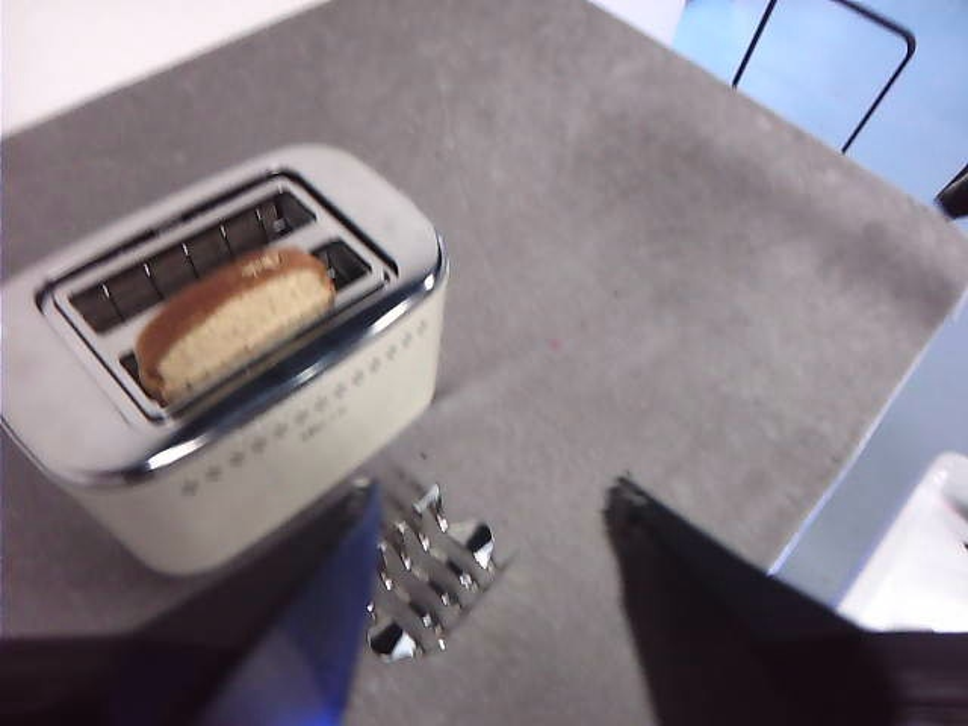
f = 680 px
1. Planning a pinch grasp on the bread at <227, 318>: how wide is it? (in cm) Round it.
5
2. Estimate the real-world distance between the bread at <227, 318> and the toaster at <189, 480>. (in cm) Round it.
9
3. Please tell me how long the bread at <227, 318> is. (in cm) Round it.
11
